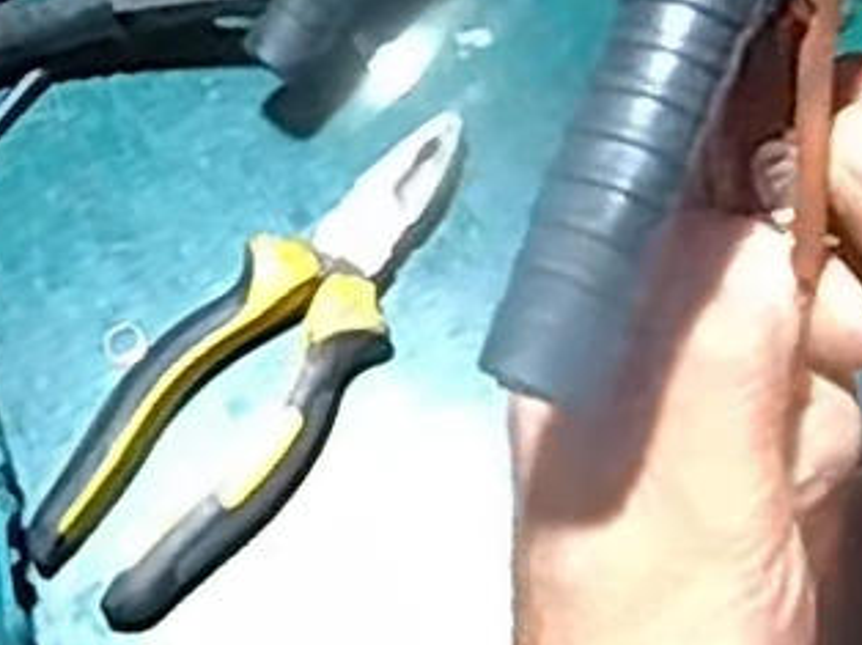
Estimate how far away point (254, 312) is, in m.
0.555
